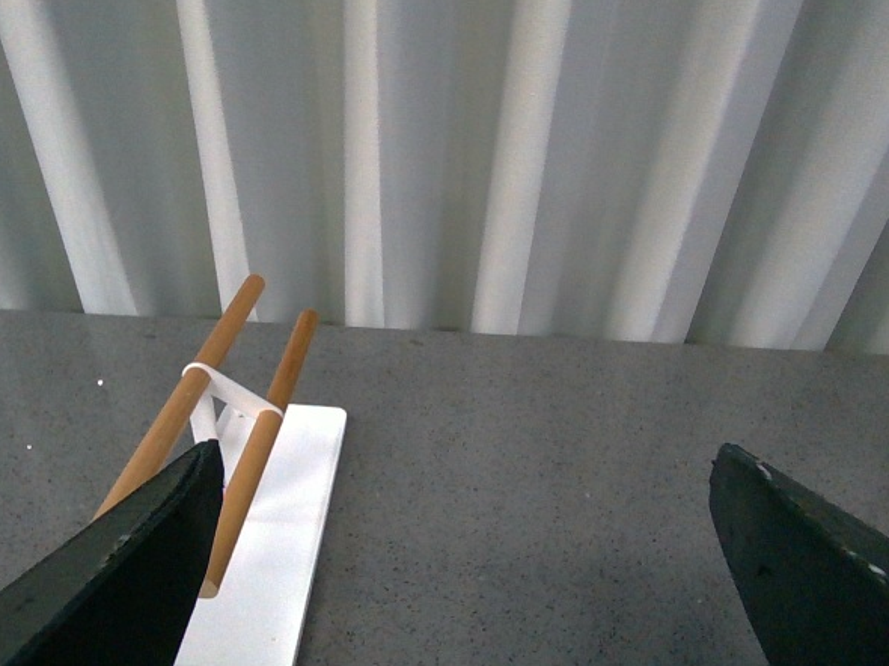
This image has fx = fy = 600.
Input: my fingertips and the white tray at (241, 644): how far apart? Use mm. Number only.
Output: 319
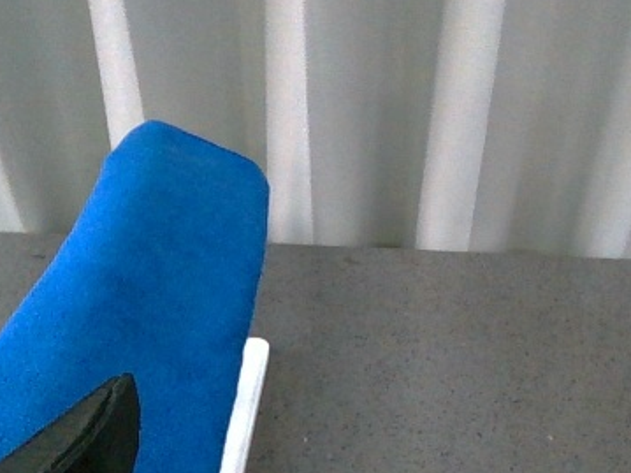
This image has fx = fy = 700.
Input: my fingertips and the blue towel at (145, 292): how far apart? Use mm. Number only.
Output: 259
